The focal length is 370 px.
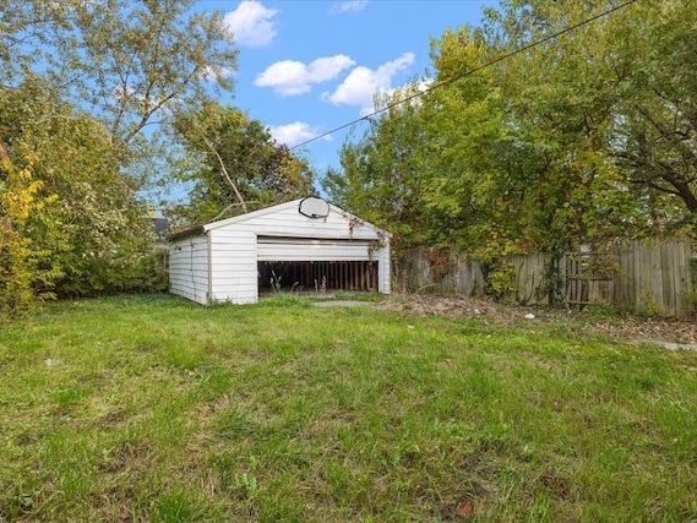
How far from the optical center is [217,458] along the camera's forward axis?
78.9 inches

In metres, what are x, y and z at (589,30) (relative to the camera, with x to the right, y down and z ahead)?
(5.00, -4.79, 7.72)

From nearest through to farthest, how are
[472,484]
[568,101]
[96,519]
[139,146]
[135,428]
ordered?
[96,519] < [472,484] < [135,428] < [568,101] < [139,146]

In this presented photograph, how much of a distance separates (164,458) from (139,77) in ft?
46.1

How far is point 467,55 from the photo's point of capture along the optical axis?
11.2 meters

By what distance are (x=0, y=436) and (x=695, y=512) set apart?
11.9ft

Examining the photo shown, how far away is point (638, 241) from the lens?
263 inches

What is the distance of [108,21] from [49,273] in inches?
344

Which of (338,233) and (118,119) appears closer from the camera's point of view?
(338,233)

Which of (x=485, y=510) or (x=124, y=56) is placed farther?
(x=124, y=56)

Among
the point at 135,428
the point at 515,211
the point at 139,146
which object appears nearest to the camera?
the point at 135,428

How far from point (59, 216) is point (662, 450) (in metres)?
9.55

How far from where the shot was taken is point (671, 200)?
367 inches

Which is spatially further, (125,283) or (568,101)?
(125,283)

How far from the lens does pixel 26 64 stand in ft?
26.8

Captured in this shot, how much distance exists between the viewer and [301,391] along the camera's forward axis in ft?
9.69

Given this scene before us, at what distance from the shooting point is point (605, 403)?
109 inches

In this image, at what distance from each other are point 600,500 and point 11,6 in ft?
41.2

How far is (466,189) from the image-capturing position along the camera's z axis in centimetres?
965

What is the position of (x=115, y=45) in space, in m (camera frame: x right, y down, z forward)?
(-7.30, -6.76, 11.73)

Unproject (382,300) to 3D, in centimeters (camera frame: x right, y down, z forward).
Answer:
(81, 93, 883)

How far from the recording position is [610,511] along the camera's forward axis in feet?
5.44

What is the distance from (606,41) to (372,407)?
8754 millimetres
